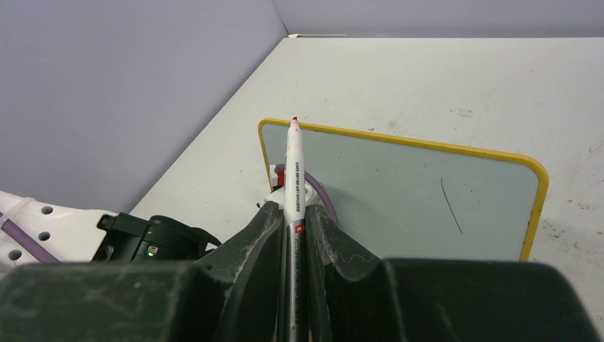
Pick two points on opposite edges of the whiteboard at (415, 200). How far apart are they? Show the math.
True size ≈ 18.3 cm
Edges: (326, 187), (538, 218)
Size in pixels = √((538 - 326)² + (218 - 187)²) = 214 px
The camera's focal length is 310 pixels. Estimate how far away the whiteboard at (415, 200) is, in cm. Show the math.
Distance from the camera = focal length × true size / size in pixels = 310 × 18.3 / 214 = 26.5 cm
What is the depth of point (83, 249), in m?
0.234
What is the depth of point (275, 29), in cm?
93.3
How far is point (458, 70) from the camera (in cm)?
58.6
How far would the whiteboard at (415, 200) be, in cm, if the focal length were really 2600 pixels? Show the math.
Distance from the camera = focal length × true size / size in pixels = 2600 × 18.3 / 214 = 222.3 cm
